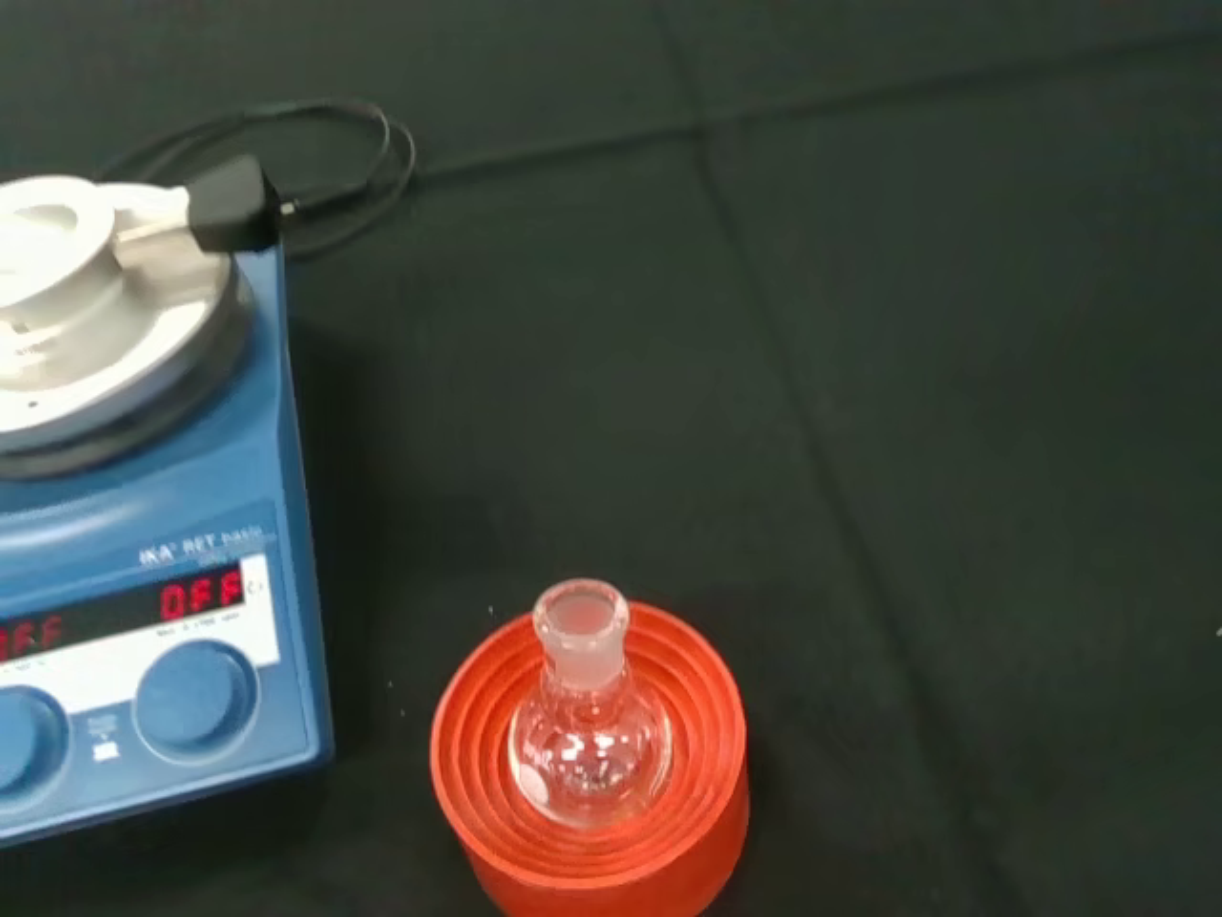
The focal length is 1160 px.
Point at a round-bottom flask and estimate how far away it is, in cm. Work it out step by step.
Location: (592, 721)
Endpoints: (522, 703), (659, 703)
Size in the image = 659 − 522 = 137 px
True size ≈ 4.2 cm
Depth = focal length × true size ÷ size in the image = 1160 × 4.2 ÷ 137 = 35.6 cm
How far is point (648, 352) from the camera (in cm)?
52.3
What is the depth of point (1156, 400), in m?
0.47
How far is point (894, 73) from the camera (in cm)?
64.9
